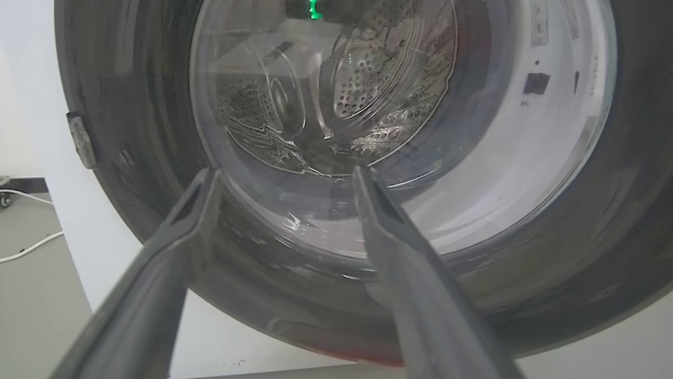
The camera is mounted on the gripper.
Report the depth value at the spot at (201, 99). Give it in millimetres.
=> 309
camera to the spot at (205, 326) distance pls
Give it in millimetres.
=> 460
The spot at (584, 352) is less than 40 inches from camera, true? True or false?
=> True.
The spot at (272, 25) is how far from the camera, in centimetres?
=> 31.0
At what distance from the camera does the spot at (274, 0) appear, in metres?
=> 0.293
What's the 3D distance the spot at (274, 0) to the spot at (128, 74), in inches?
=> 5.7
